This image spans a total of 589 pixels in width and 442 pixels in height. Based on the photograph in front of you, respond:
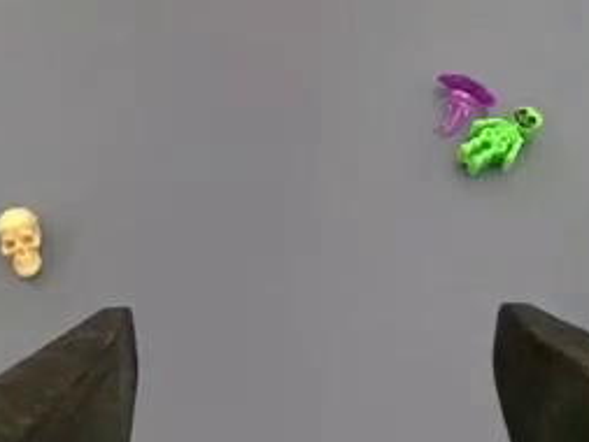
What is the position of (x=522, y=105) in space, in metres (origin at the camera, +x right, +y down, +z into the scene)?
(0.089, -0.045, 0.301)

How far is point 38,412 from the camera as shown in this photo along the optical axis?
0.229 ft

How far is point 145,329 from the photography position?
0.25 meters

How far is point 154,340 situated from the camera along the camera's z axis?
25.0cm

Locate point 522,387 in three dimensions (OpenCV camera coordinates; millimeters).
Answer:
(29, 21, 99)

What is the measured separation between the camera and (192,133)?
11.33 inches

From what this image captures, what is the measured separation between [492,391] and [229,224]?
0.346 feet

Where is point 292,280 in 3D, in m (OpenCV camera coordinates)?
(-0.001, 0.021, 0.262)

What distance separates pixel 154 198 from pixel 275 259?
5.0 cm

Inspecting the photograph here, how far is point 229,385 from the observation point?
0.801ft

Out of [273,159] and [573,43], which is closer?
[273,159]

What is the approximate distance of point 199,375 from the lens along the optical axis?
0.804ft

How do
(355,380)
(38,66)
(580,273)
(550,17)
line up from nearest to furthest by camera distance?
(355,380) → (580,273) → (38,66) → (550,17)

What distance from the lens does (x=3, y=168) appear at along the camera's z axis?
0.908 feet

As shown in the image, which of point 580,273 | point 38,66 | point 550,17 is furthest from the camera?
point 550,17

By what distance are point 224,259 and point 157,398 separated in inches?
2.12

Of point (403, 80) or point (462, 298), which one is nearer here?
point (462, 298)

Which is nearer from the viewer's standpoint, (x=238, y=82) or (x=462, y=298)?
(x=462, y=298)

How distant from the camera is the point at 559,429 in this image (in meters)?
0.09

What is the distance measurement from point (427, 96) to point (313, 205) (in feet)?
0.22

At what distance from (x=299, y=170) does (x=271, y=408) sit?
0.09m

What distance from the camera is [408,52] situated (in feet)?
1.02

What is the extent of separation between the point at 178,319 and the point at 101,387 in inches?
6.71
